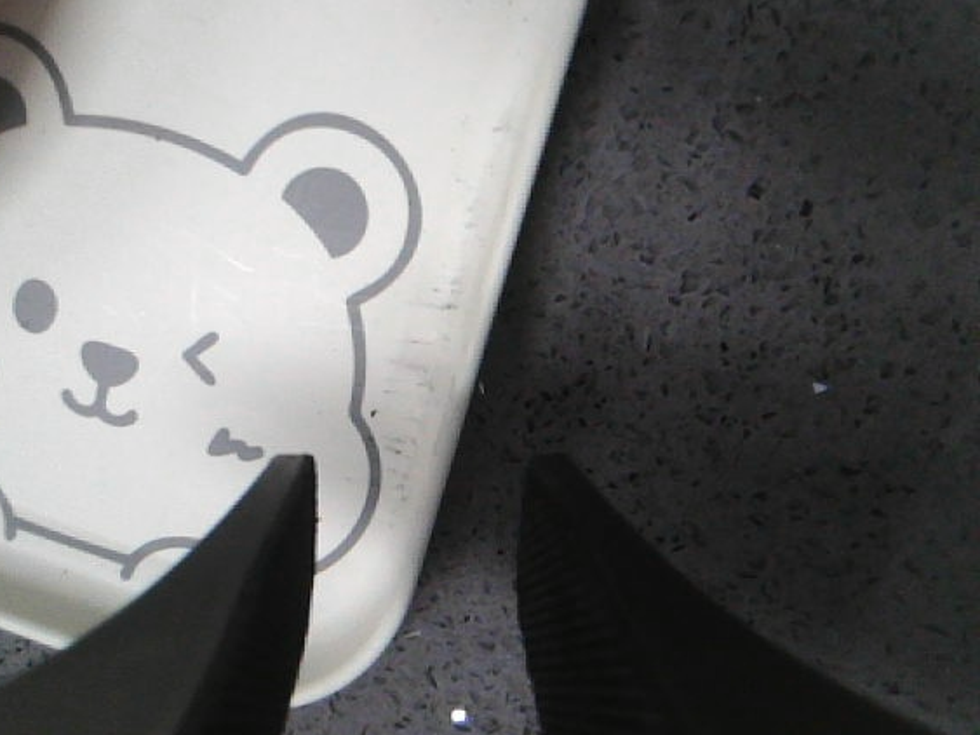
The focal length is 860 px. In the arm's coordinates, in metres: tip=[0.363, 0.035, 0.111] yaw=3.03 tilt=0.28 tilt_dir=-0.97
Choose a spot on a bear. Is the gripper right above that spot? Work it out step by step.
Bear: pixel (115, 303)
Spot straight below the gripper: (457, 435)
Offset right in the picture ≈ -0.069 m
Offset up in the picture ≈ 0.020 m
Picture right, in the arm's axes = (cos(yaw), sin(yaw)) = (cos(3.03), sin(3.03)) = (-0.994, 0.111)
Picture up, in the arm's axes = (-sin(yaw), cos(yaw)) = (-0.111, -0.994)
Move = offset right · picture right + offset up · picture up = -0.069 · (-0.994, 0.111) + 0.020 · (-0.111, -0.994) = (0.066, -0.028) m
Goal = tip + move = (0.363, 0.035) + (0.066, -0.028) = (0.429, 0.007) m
Distance to move = √(0.066² + (-0.028)²) = 0.072 m
Lined up (within 0.02 m)? 0.072 ≥ 0.02, so no
